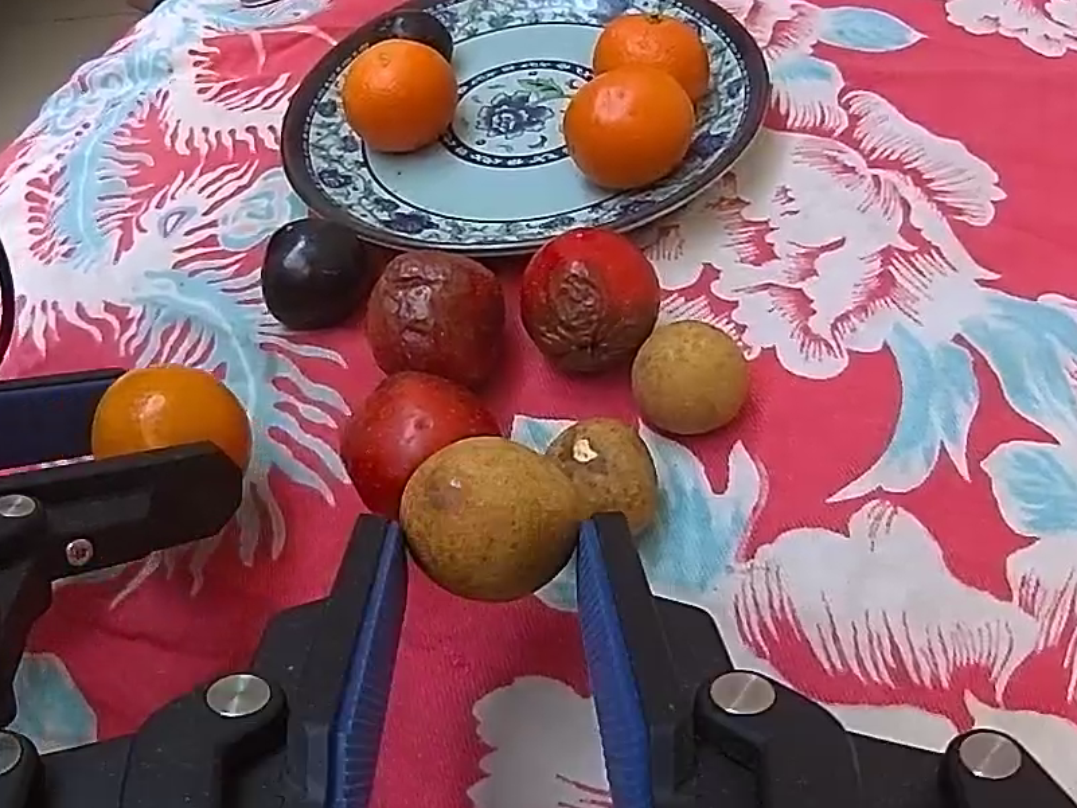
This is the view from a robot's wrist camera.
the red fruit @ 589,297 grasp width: 29 millimetres
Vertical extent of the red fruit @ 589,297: 28 millimetres
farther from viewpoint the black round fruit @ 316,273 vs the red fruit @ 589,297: The black round fruit
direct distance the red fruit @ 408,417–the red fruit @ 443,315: 28 millimetres
